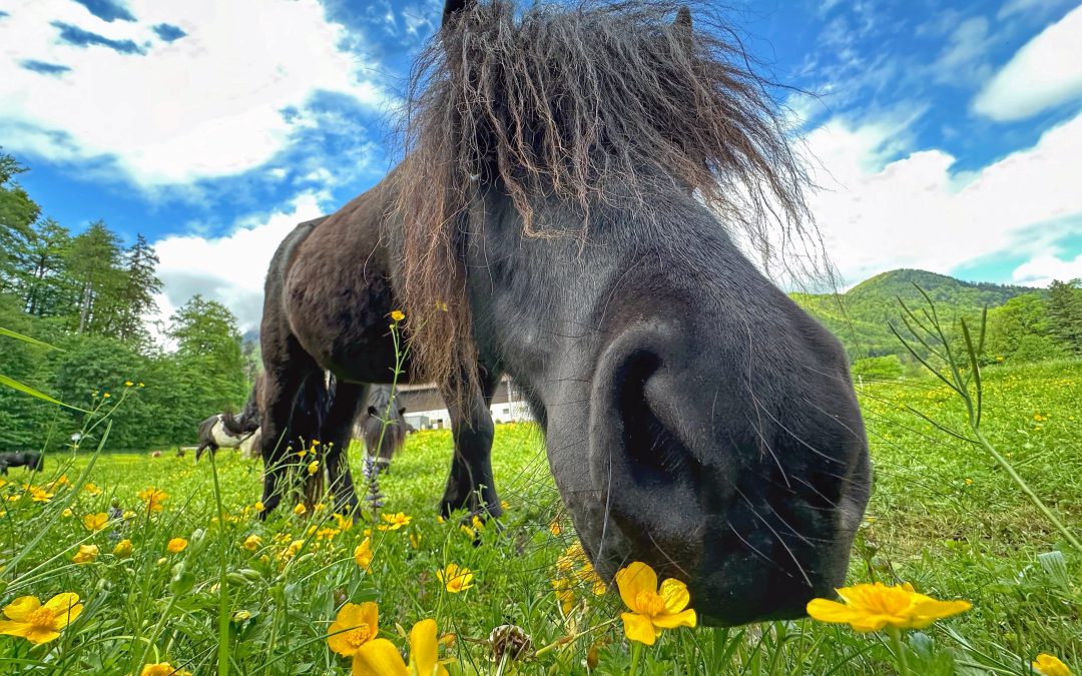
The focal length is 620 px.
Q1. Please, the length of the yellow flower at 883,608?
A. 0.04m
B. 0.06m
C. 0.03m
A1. C. 0.03m

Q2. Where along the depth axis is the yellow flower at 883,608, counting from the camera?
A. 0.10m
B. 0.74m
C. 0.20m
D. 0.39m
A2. A. 0.10m

